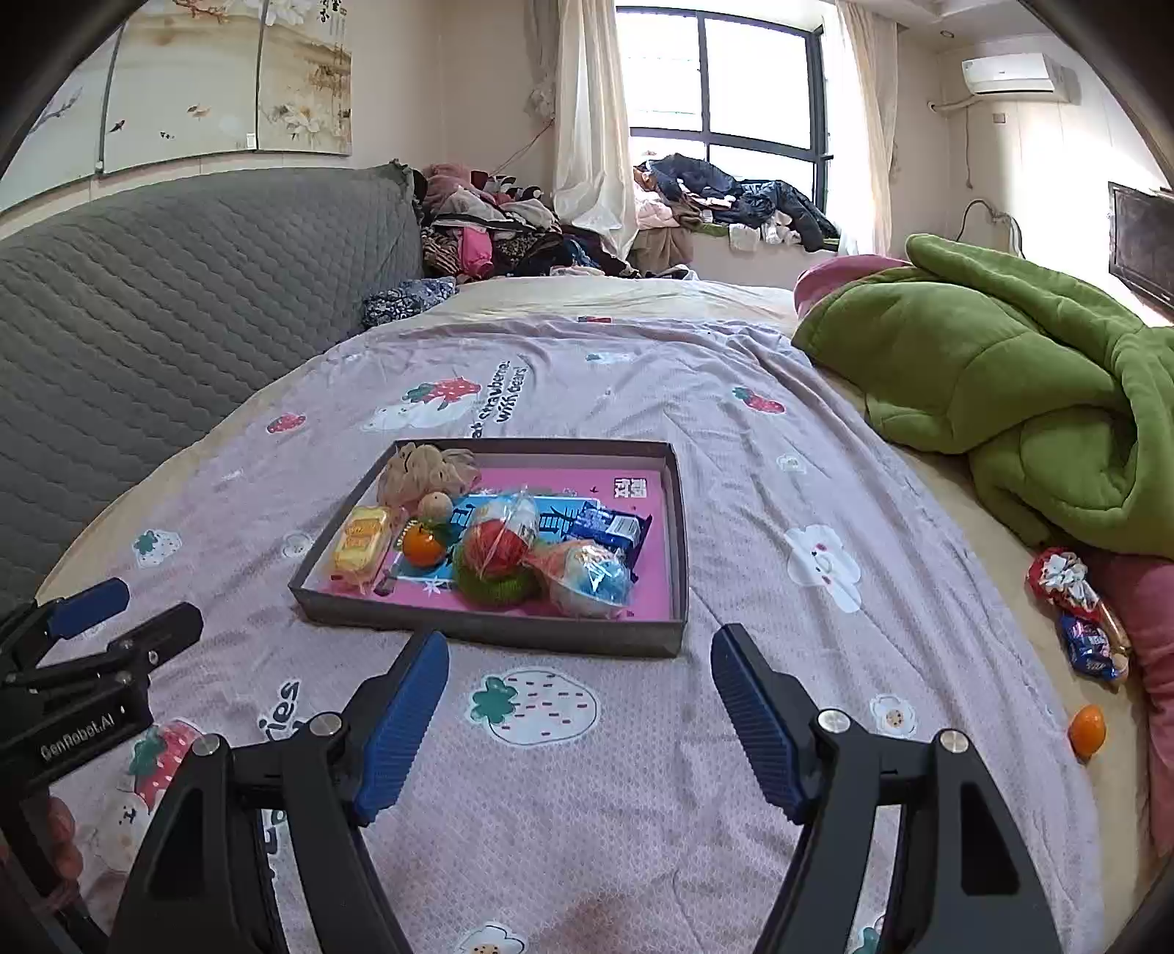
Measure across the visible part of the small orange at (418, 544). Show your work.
True size ≈ 3.6 cm
Edges: (405, 531), (437, 563)
Size in the image = √((437 − 405)² + (563 − 531)²) = 45 px
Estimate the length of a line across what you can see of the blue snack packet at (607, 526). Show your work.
True size ≈ 5.6 cm
Edges: (579, 513), (642, 543)
Size in the image = √((642 − 579)² + (543 − 513)²) = 70 px
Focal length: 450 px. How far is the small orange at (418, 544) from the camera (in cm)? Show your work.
Depth = focal length × true size ÷ size in the image = 450 × 3.6 ÷ 45 = 36.0 cm
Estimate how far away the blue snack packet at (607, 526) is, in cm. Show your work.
Depth = focal length × true size ÷ size in the image = 450 × 5.6 ÷ 70 = 36.0 cm
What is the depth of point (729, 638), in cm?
10.4
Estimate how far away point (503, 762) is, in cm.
21.8
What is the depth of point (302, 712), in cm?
23.8
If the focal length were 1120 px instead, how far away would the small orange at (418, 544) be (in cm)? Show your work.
Depth = focal length × true size ÷ size in the image = 1120 × 3.6 ÷ 45 = 89.6 cm
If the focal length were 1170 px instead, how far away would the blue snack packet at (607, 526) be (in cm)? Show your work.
Depth = focal length × true size ÷ size in the image = 1170 × 5.6 ÷ 70 = 93.6 cm
